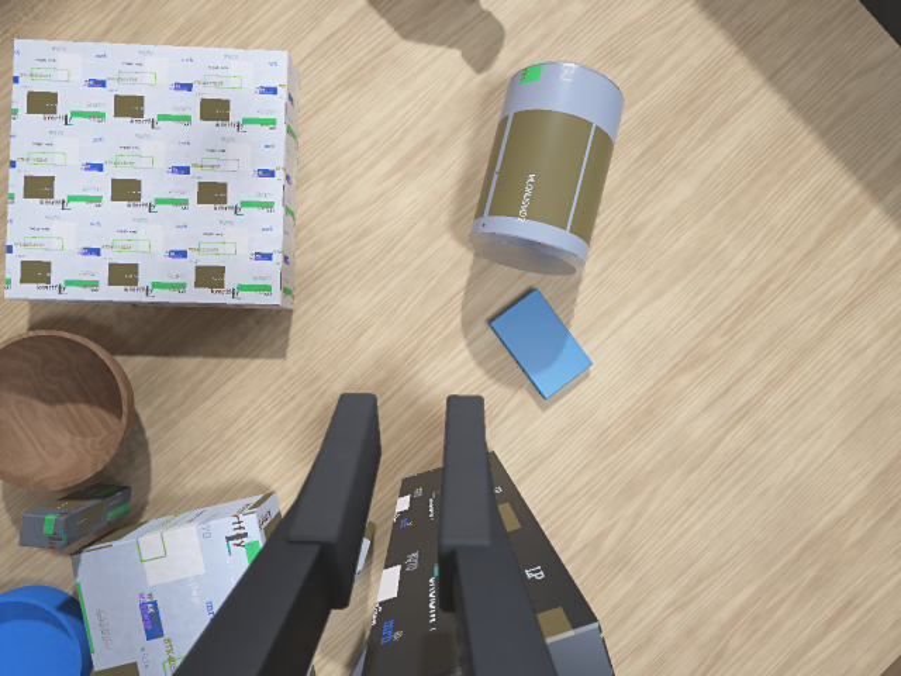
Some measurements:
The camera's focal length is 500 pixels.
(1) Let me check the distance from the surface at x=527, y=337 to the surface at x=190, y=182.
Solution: 238 mm
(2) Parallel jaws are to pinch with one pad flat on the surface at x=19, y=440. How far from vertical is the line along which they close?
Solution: 58°
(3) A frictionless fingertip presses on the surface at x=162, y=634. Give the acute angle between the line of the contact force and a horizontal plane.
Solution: 90°
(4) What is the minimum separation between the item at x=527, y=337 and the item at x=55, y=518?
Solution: 265 mm
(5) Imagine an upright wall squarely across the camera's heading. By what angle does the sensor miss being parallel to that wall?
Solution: 87°
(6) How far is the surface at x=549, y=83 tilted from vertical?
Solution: 66°
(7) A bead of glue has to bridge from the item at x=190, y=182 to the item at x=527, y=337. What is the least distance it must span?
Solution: 135 mm
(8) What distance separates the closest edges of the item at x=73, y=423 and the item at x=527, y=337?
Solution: 227 mm
